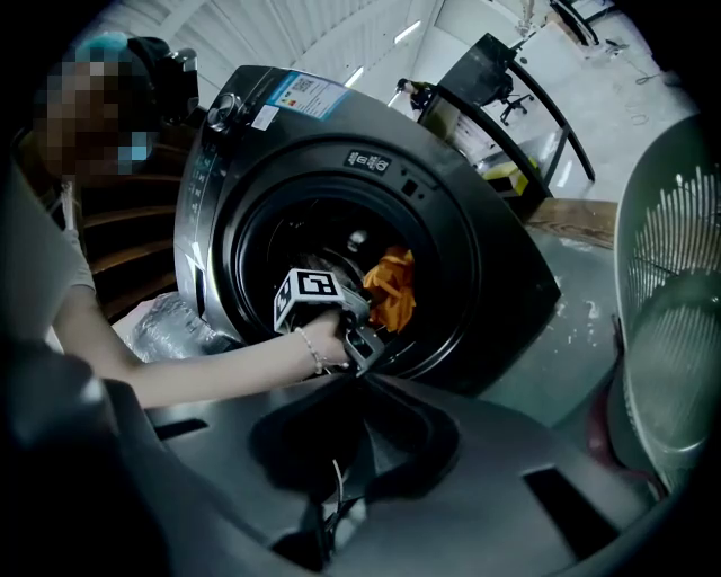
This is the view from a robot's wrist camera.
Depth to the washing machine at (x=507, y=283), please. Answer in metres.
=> Approx. 0.246 m.
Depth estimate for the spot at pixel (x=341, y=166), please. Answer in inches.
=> Approx. 7.6 in.
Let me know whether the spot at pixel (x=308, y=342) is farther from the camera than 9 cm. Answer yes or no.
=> Yes.
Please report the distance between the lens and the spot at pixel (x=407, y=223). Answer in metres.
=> Approx. 0.228 m.
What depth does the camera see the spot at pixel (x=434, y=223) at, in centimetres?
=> Approx. 22.2 cm.
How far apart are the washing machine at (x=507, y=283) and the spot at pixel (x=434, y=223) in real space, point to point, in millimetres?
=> Approx. 175 mm.
